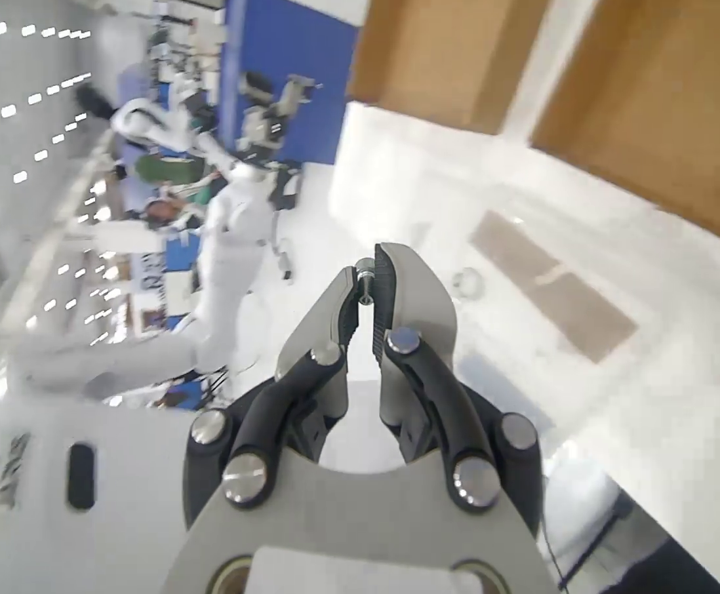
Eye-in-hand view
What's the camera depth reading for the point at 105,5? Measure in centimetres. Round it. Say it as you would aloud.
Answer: three hundred seventy-nine centimetres
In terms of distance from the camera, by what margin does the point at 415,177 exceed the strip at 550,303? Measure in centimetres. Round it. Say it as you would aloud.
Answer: fifteen centimetres
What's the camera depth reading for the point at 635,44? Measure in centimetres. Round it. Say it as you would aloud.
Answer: twenty-six centimetres
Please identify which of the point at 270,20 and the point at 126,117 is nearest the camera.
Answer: the point at 270,20
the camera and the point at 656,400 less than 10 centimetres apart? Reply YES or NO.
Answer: NO
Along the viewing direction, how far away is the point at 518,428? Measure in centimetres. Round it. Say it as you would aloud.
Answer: seven centimetres
